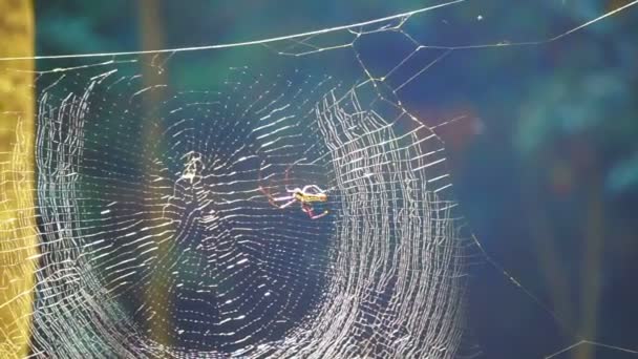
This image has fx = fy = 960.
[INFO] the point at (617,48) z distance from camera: 0.373 m.
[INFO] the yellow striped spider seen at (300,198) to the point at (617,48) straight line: 0.139 m.
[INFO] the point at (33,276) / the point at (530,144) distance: 0.214 m.
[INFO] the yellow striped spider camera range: 0.394 m.
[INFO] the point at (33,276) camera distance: 0.406 m.
